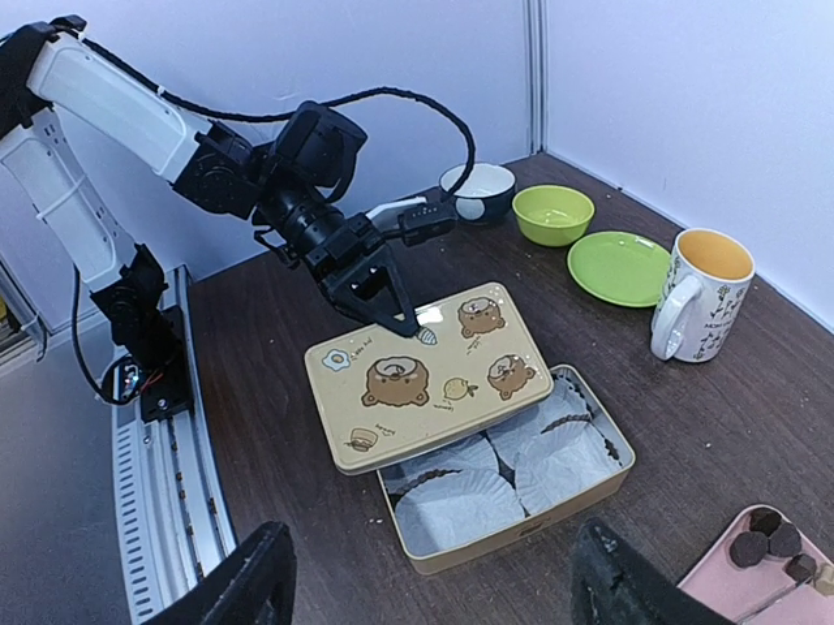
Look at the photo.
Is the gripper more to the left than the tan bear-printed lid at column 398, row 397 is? no
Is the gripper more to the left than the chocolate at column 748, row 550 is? yes
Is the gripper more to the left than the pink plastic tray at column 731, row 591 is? yes
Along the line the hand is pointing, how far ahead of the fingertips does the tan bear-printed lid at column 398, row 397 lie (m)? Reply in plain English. Moving straight along its axis, the tool tip reaches the level of the tan bear-printed lid at column 398, row 397 after 0.214 meters.
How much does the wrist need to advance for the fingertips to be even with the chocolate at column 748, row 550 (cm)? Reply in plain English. Moving straight along its axis, the tool tip reaches the level of the chocolate at column 748, row 550 after 8.9 centimeters.
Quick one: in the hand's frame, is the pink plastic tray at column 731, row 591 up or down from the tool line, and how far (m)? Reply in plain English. In gripper coordinates, the vertical correction needed to align with the pink plastic tray at column 731, row 591 is 0.214 meters down.
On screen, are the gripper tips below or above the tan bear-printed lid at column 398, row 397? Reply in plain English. The gripper tips appear below the tan bear-printed lid at column 398, row 397 in the photo.
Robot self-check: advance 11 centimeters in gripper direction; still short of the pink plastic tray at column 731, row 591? no
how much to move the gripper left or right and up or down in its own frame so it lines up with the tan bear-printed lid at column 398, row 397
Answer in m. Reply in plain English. In gripper coordinates, pointing the fingers straight at the tan bear-printed lid at column 398, row 397 calls for a shift of 0.022 meters to the left and 0.107 meters down.
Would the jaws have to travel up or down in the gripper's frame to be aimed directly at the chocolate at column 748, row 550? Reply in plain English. To aim directly at the chocolate at column 748, row 550, the end effector must shift, in its own frame, down.
